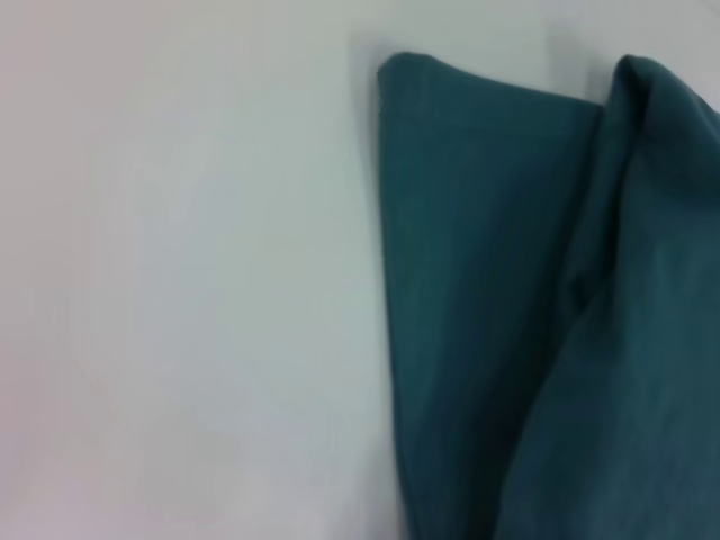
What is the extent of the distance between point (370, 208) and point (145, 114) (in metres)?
0.075

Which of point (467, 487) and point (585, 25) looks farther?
point (585, 25)

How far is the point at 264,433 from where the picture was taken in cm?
19.1

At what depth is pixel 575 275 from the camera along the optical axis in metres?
0.246

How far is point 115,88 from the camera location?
7.43 inches

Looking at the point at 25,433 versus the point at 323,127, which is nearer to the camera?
the point at 25,433

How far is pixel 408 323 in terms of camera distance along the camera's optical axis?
0.219 meters

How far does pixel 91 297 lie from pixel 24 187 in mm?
32

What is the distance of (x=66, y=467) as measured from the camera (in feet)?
0.540

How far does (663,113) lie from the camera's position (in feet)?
0.845

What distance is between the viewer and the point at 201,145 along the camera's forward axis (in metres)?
0.198

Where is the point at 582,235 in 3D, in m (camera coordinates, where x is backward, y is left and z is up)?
(-0.251, -0.084, 0.014)

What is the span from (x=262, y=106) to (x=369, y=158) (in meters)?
0.039

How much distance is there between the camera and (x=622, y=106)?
269mm

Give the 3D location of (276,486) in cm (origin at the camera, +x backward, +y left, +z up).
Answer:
(-18.9, 2.1, -5.9)

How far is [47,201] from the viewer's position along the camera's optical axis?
0.573 ft

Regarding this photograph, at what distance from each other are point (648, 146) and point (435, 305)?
0.352 ft

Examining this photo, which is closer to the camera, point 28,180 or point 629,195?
point 28,180

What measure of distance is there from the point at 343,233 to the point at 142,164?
0.064 meters

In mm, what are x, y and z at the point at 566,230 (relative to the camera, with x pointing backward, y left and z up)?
(-254, -79, 16)

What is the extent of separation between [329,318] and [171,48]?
9.1 cm
